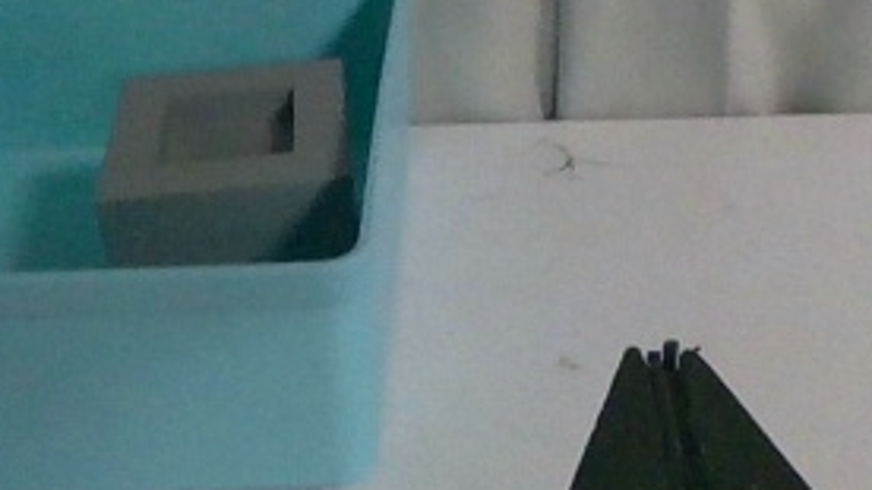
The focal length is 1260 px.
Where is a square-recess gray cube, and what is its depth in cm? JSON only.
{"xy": [225, 165], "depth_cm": 45.1}
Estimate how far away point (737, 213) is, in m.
0.558
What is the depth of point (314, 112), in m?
0.482
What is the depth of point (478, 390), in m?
0.468
